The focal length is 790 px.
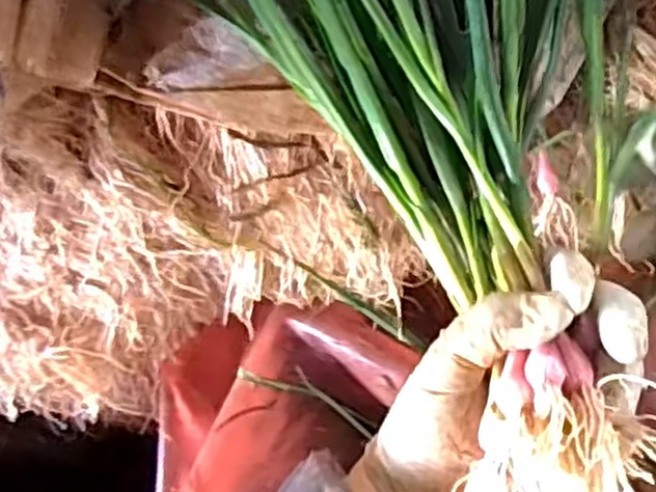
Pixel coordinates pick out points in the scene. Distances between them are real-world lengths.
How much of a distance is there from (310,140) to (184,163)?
6.6 cm

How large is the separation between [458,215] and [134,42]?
19.4 centimetres

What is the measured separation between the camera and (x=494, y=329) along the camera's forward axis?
28.3 cm

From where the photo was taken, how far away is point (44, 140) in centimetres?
43.0

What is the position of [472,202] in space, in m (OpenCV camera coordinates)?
(0.061, -0.018, 0.328)

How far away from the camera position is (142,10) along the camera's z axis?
415 millimetres

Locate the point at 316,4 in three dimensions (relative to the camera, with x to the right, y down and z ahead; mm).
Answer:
(-4, -108, 359)

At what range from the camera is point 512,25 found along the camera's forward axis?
351 mm

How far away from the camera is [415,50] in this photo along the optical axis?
34.4cm

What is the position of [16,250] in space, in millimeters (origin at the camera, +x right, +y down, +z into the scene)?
(-161, 1, 467)

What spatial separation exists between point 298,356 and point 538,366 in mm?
257

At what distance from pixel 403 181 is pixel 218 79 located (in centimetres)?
11.9

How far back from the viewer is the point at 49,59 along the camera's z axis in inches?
15.53

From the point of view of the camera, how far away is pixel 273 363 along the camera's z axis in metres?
0.517

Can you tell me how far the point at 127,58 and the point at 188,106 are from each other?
0.138ft

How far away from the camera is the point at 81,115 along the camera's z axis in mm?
434

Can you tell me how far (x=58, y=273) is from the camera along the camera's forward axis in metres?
0.470
